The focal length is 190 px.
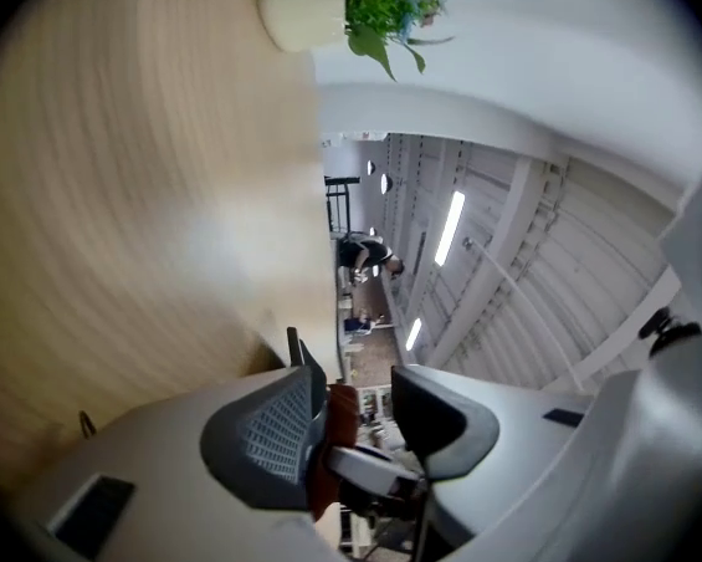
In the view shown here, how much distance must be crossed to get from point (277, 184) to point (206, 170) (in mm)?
114

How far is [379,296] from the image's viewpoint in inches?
185.03

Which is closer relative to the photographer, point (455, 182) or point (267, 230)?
point (267, 230)

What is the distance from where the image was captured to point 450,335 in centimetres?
322.5

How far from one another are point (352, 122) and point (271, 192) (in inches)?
43.51

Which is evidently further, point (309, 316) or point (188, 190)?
point (309, 316)

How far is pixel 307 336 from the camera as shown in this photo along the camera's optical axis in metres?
0.307

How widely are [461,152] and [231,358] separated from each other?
396.3 cm

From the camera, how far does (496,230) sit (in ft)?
6.286

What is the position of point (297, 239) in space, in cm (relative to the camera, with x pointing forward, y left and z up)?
(25.9, 7.7, 6.0)

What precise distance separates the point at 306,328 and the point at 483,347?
3481 millimetres

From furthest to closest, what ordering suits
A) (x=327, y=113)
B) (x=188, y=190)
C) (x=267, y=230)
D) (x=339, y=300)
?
(x=339, y=300) → (x=327, y=113) → (x=267, y=230) → (x=188, y=190)

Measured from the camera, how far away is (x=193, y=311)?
6.4 cm

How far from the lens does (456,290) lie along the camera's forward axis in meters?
3.302

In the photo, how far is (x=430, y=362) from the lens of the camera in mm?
3771

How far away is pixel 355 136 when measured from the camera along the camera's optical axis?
1.551 meters

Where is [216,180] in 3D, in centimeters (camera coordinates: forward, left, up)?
(7.7, 7.0, 5.2)

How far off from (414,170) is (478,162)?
6.107 ft

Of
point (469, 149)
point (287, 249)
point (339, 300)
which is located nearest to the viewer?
point (287, 249)

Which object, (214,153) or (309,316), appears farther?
(309,316)

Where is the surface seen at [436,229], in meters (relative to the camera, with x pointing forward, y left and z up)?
(3.556, -1.760, 1.051)

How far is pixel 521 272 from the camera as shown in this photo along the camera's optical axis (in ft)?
6.313

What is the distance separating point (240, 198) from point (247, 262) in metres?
0.043
